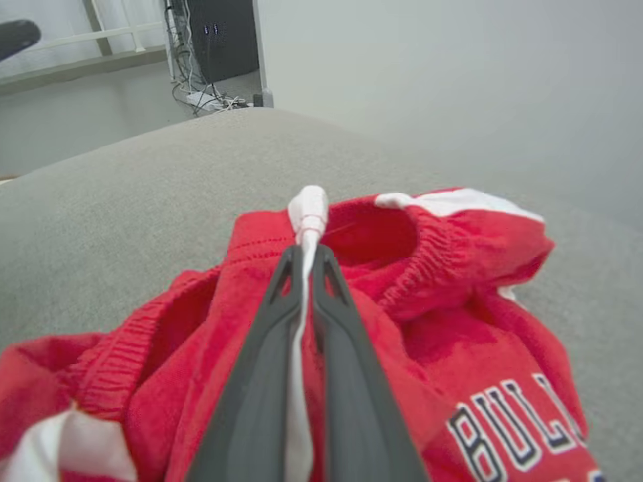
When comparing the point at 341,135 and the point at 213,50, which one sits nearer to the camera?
the point at 341,135

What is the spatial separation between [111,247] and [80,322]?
56 mm

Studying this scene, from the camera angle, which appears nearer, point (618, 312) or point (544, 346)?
point (544, 346)

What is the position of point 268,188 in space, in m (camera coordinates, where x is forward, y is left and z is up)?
(0.257, 0.042, 0.042)

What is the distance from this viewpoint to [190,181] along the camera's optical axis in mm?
264

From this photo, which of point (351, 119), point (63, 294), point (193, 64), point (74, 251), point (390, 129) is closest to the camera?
point (63, 294)

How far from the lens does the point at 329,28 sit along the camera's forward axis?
0.732 m

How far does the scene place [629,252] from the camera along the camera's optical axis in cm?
22.7

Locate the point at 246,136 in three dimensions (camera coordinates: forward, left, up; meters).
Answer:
(0.334, 0.078, 0.109)

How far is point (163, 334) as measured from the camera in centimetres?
12.2

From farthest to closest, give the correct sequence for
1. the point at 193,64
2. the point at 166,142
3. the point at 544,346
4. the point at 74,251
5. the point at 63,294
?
the point at 193,64
the point at 166,142
the point at 74,251
the point at 63,294
the point at 544,346

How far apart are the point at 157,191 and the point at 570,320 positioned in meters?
0.282

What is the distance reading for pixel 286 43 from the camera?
2.837 feet

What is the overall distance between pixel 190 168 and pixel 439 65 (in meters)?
0.513

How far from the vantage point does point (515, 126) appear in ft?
1.752

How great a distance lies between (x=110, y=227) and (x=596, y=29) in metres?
0.596

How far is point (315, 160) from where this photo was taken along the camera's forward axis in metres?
0.298

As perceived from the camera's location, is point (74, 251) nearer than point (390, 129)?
Yes

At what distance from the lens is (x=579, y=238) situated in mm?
233

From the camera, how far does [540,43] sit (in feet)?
1.511

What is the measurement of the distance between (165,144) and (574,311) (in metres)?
0.347

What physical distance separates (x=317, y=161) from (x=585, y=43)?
0.422 m

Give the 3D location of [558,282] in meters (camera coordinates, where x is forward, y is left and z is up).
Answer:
(0.193, -0.139, -0.025)
